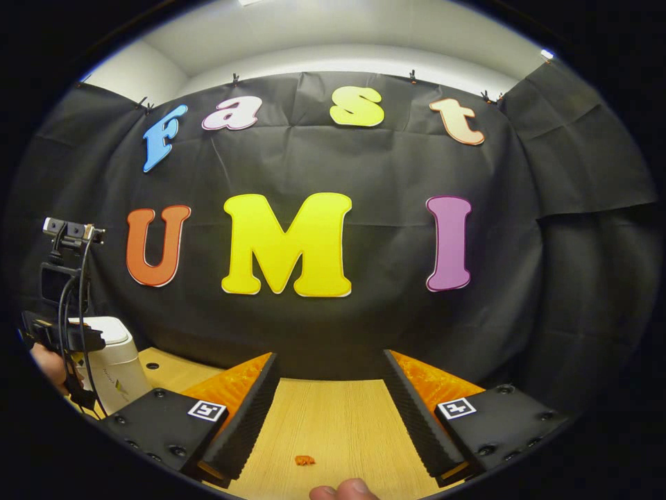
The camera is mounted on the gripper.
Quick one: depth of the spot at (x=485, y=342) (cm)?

The z-distance from the camera to the spot at (x=485, y=342) is 54.5 cm.

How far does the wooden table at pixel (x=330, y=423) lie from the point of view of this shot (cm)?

The camera is separated from the wooden table at pixel (x=330, y=423) by 38.0 cm.

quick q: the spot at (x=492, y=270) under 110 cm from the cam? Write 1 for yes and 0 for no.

1

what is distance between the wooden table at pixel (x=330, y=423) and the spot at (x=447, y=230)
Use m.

The distance of the wooden table at pixel (x=330, y=423) from the spot at (x=447, y=230) is about 0.643 m.

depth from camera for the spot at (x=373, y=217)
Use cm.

The distance from the camera to the spot at (x=373, y=217) is 54.9 cm.

